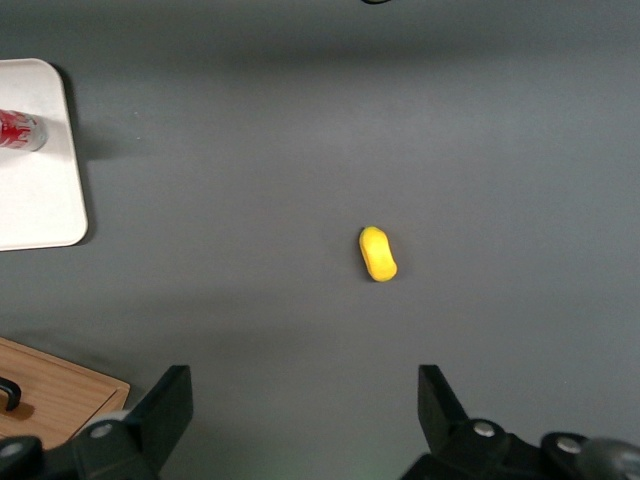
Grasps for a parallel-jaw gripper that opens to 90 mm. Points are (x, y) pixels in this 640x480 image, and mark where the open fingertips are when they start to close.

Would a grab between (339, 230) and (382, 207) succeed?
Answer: No

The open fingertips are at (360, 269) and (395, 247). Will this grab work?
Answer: Yes

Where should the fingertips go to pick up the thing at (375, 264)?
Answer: [[357, 259], [393, 246]]

